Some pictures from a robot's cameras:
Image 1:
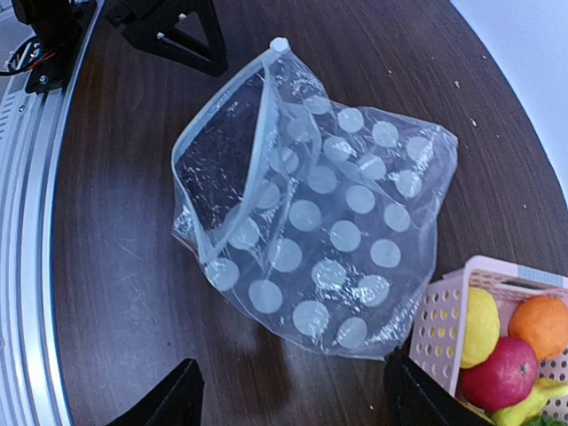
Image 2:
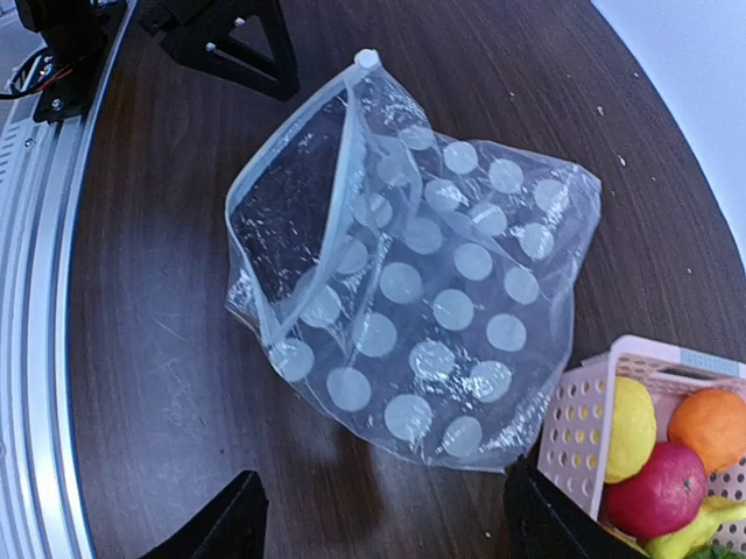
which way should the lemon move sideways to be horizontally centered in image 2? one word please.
Left

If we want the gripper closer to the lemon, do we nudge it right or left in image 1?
Right

